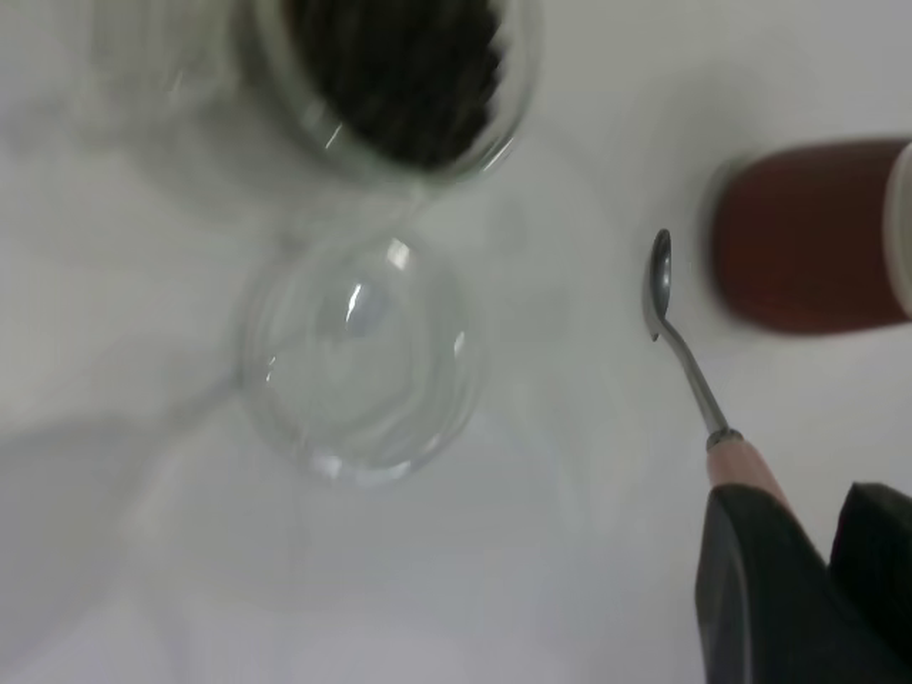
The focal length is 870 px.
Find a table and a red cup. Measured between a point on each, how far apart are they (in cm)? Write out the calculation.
Table: pixel (570, 572), depth ≈ 38.0 cm
Red cup: pixel (805, 235), depth ≈ 39.5 cm
Offset in the image plane ≈ 18.3 cm
Depth offset = 39.5 - 38.0 = 1.5 cm
Straight-line distance = √(offset in the image plane² + depth offset²) = √(18.3² + 1.5²) = 18.4 cm
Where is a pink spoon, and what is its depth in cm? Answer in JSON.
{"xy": [683, 346], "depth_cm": 43.3}
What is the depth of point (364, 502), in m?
0.315
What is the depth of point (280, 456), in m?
0.294
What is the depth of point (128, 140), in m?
0.264
